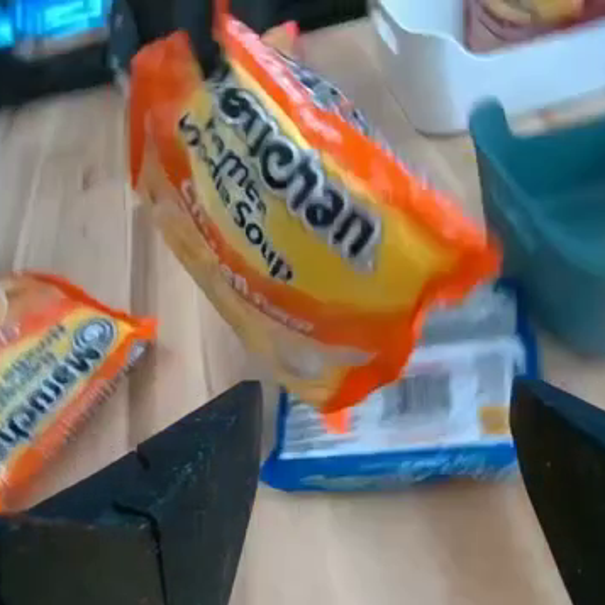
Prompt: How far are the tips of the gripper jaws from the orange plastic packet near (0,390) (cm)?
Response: 24.5 centimeters.

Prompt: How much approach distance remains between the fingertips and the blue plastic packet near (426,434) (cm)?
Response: 9.6 centimeters.

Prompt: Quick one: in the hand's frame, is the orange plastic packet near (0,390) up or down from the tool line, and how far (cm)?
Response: Down: 8.0 centimeters.

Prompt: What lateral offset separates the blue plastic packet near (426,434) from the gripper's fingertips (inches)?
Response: Right: 1.0 inches.

